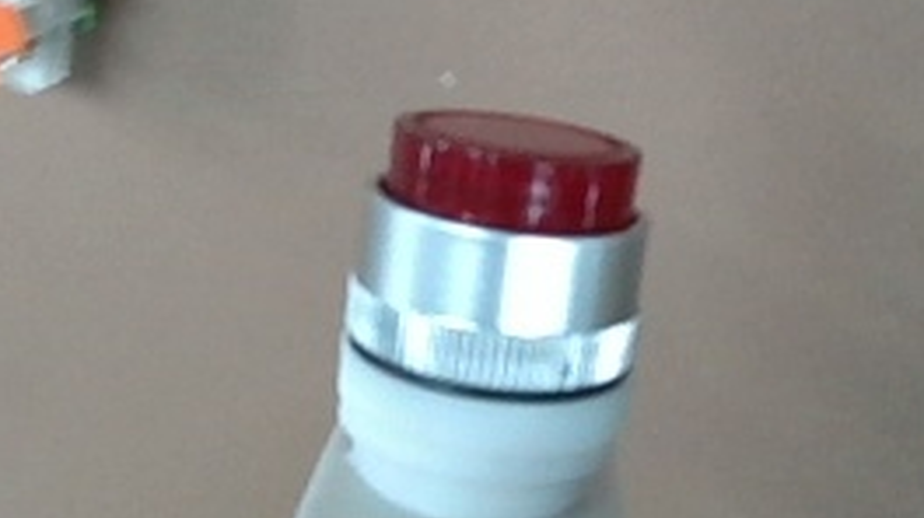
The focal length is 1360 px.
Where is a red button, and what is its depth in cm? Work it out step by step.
Pixel: (505, 173)
Edge pixels: (388, 159), (636, 184)
Size in pixels = √((636 - 388)² + (184 - 159)²) = 249 px
True size ≈ 2.2 cm
Depth = focal length × true size / size in pixels = 1360 × 2.2 / 249 = 12.0 cm
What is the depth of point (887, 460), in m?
0.291
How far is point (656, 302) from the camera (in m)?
0.289
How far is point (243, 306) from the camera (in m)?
0.310
